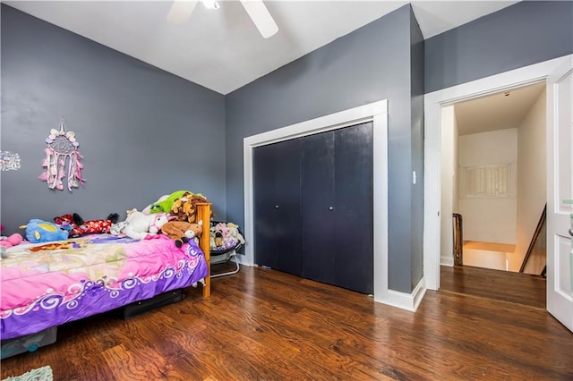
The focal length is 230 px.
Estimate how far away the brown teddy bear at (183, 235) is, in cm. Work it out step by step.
Endpoints: (160, 229), (202, 232)
Physical span ≈ 37.5 cm
Apparent span = √((202 − 160)² + (232 − 229)²) = 42 px
Depth = focal length × physical span ÷ apparent span = 230 × 37.5 ÷ 42 = 205.4 cm
